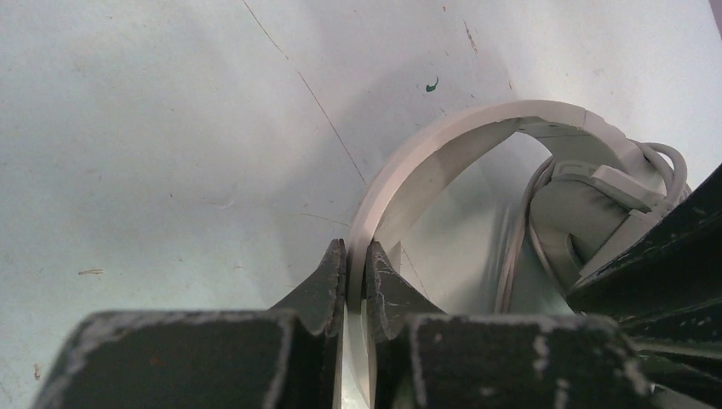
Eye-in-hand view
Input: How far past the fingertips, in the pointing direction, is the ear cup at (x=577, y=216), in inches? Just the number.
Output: 1.1
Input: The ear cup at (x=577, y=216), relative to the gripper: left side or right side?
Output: right
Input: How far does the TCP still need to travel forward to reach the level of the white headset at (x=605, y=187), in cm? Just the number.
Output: 2.4
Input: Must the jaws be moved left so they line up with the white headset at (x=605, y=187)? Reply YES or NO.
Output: NO.
